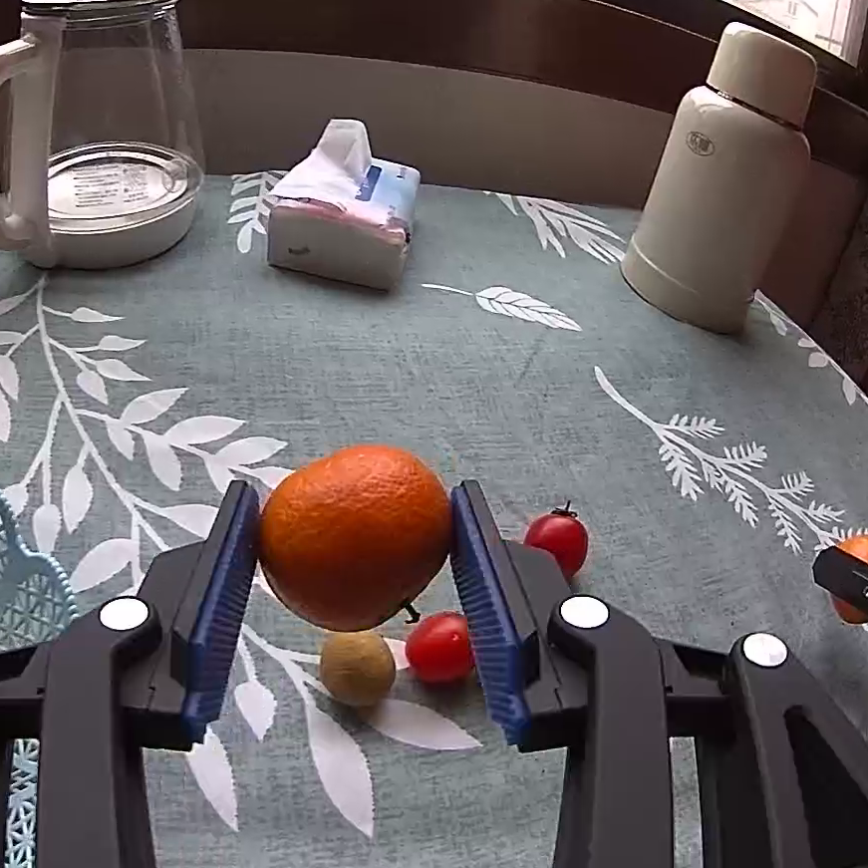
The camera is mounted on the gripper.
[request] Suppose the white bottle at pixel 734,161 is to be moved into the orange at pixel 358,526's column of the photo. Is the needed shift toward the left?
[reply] yes
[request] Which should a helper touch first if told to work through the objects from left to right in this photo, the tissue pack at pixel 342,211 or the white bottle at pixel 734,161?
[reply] the tissue pack
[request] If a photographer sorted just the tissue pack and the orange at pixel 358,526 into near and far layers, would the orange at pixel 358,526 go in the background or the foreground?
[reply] the foreground
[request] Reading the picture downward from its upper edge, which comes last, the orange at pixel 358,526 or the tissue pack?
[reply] the orange
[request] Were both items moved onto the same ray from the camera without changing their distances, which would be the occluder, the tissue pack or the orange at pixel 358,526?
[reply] the orange
